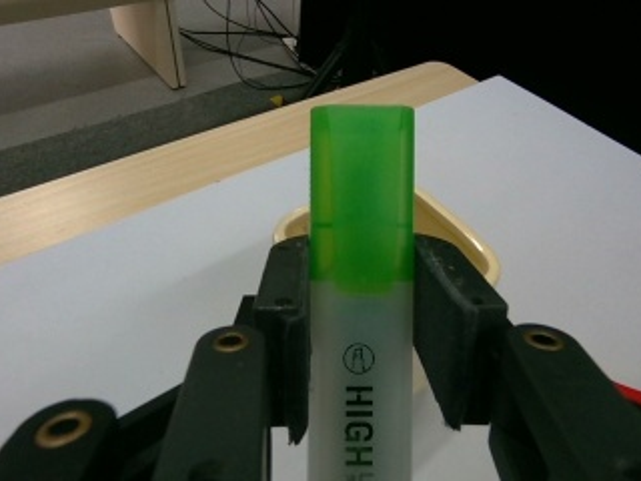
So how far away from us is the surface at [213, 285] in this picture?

The surface at [213, 285] has a depth from the camera of 30.6 centimeters.

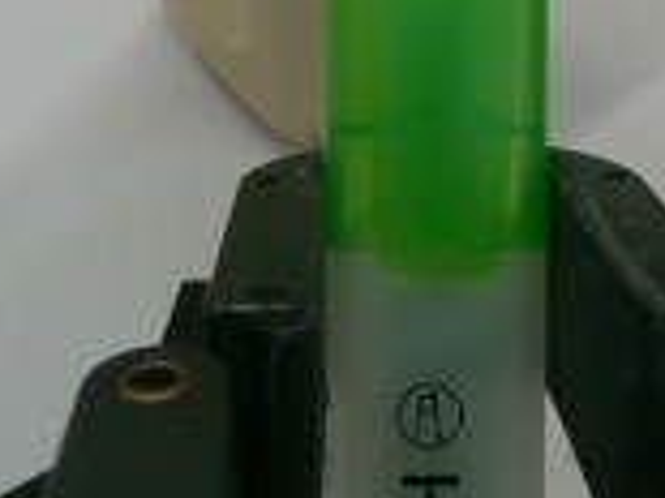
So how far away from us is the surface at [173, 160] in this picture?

The surface at [173, 160] has a depth from the camera of 24.6 centimeters.

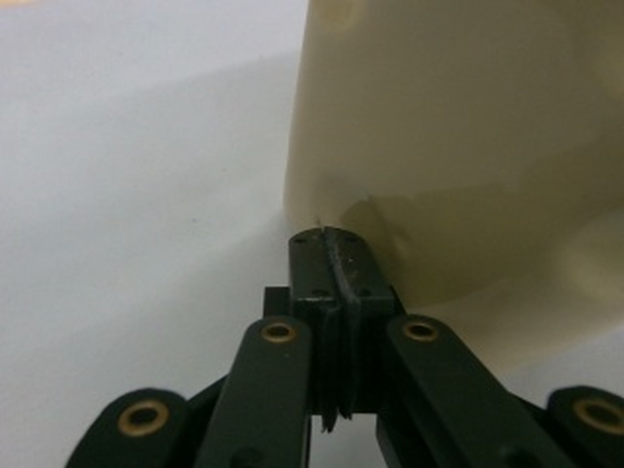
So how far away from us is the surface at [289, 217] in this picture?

The surface at [289, 217] has a depth from the camera of 15.2 centimeters.

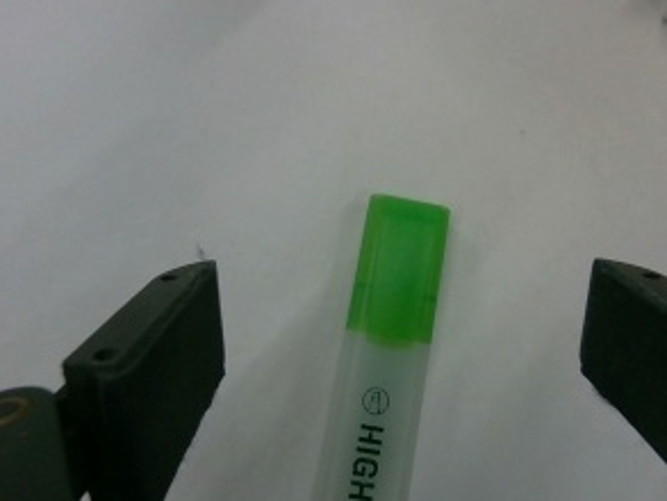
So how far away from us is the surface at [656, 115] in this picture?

The surface at [656, 115] has a depth from the camera of 15.9 centimeters.

